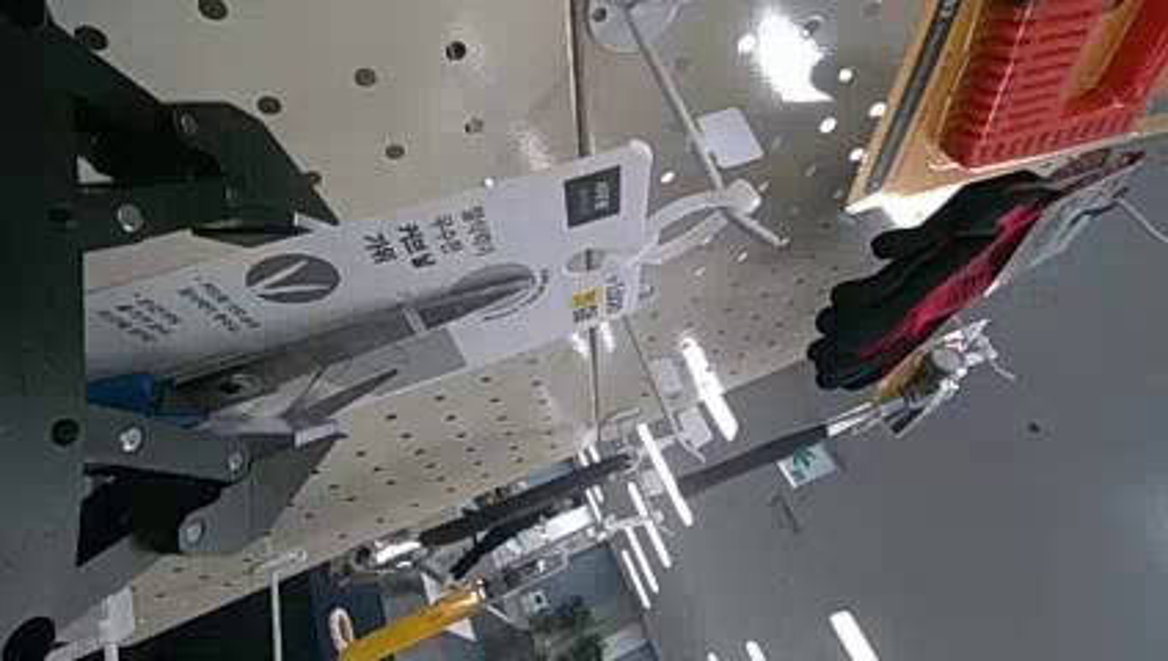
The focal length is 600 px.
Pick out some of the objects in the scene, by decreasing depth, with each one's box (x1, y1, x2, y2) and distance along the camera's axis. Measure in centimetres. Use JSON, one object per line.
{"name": "metal pegboard hook", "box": [251, 537, 309, 661], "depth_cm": 44.3}
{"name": "yellow handled tool", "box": [339, 584, 485, 661], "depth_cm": 40.3}
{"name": "black and red glove", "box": [807, 174, 1058, 391], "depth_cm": 32.0}
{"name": "red plastic tool", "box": [942, 0, 1168, 168], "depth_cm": 16.7}

